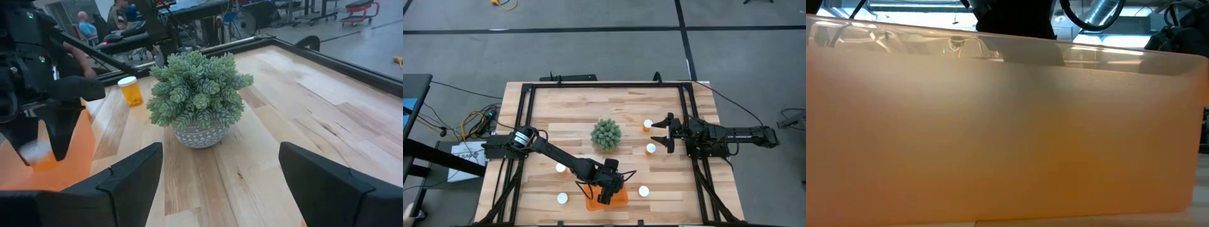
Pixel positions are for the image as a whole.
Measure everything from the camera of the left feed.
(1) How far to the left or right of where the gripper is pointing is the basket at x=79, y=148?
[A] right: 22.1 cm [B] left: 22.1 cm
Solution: B
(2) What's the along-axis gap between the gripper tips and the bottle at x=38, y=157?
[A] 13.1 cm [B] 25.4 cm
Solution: A
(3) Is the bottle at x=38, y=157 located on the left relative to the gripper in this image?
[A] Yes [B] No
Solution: A
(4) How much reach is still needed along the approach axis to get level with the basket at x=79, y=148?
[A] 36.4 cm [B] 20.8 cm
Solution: B
